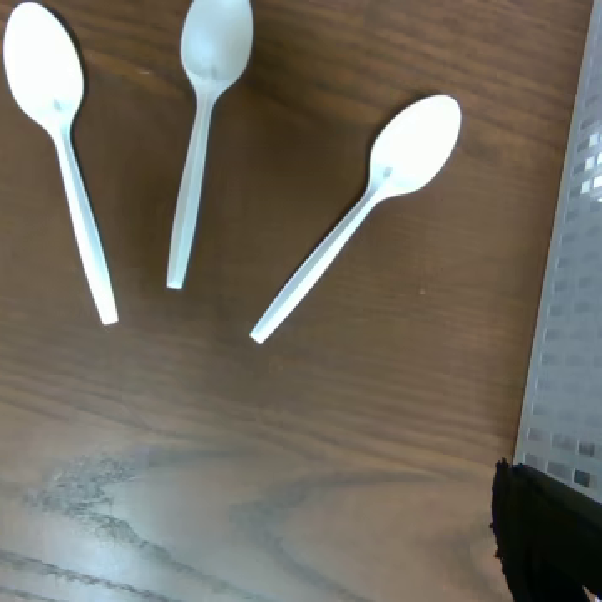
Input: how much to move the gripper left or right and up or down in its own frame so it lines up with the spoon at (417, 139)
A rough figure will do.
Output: Shift 10 centimetres to the right and 2 centimetres up.
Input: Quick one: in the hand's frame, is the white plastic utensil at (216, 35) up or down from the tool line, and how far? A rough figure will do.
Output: Move 7 centimetres up.
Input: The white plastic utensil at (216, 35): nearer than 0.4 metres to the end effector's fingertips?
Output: Yes
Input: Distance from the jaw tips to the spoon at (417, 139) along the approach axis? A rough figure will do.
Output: Roughly 24 centimetres.
